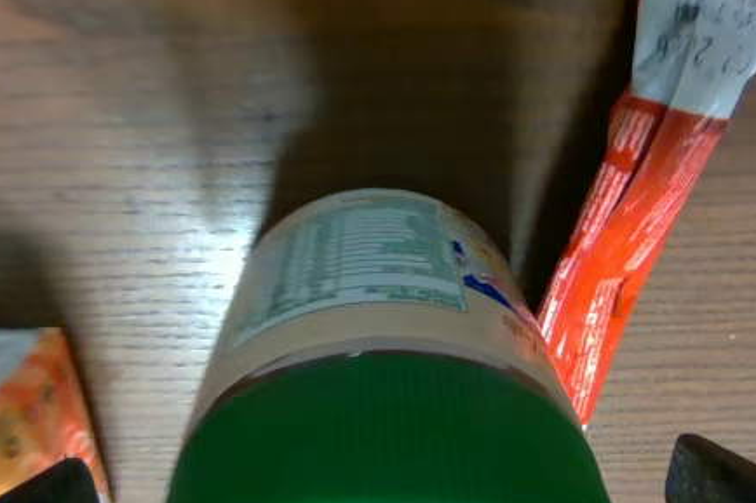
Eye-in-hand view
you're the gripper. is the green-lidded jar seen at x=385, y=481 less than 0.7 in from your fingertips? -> No.
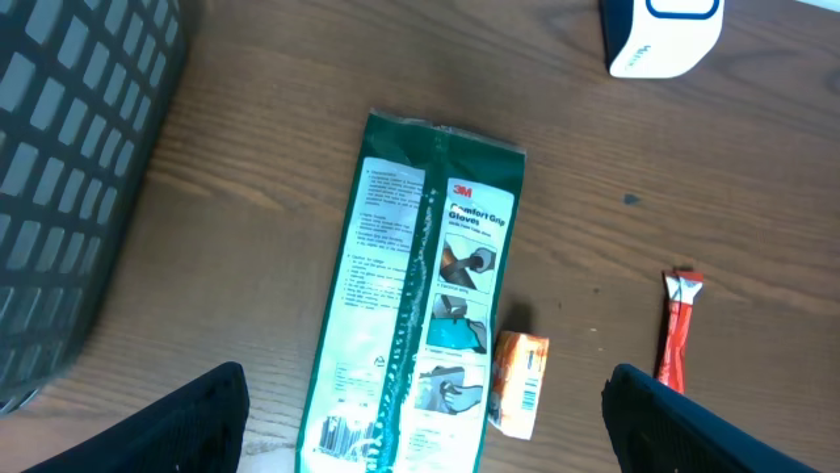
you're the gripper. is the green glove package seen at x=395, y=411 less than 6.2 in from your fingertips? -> No.
